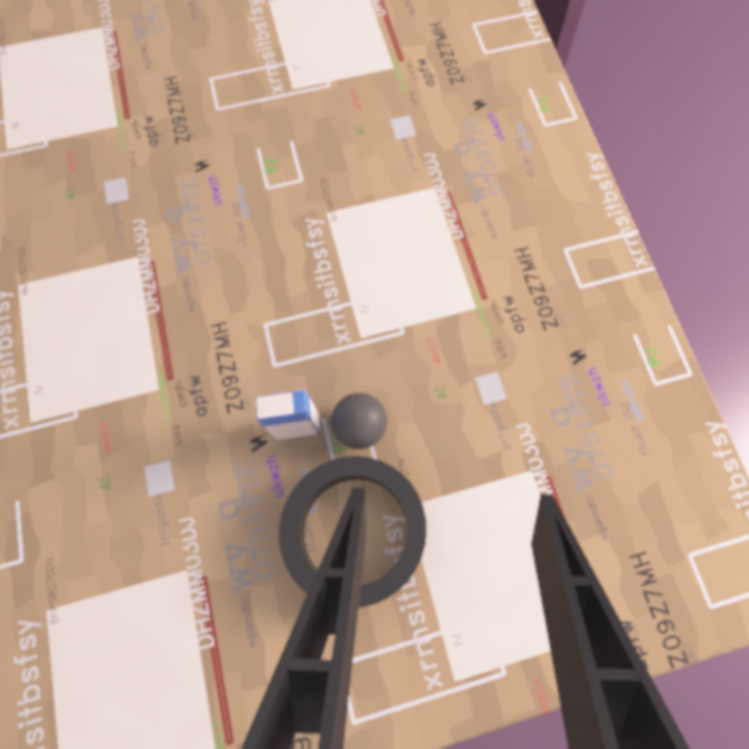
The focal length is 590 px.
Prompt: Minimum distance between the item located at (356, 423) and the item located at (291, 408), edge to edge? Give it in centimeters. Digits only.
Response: 1.0

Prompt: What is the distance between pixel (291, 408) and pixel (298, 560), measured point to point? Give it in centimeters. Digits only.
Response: 10.7

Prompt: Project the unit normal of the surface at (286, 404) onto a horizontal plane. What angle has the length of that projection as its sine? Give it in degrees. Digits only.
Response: 1

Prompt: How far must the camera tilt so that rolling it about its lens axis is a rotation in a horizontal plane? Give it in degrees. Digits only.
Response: 18

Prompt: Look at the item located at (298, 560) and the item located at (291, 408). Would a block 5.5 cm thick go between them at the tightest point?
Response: No

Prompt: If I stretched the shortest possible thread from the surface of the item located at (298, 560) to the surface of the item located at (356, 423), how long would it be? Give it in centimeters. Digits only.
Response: 0.5

